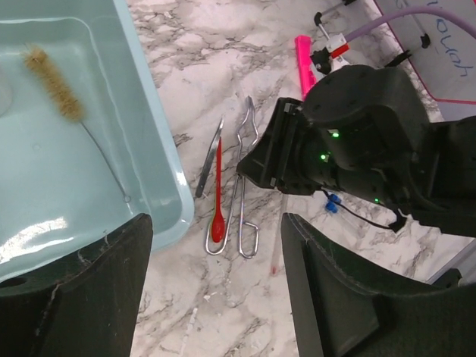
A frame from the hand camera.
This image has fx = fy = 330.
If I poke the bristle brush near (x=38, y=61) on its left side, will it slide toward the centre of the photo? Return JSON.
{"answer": "yes"}
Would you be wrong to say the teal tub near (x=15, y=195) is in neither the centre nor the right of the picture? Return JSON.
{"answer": "no"}
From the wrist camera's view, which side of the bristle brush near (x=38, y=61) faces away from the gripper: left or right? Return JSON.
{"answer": "left"}
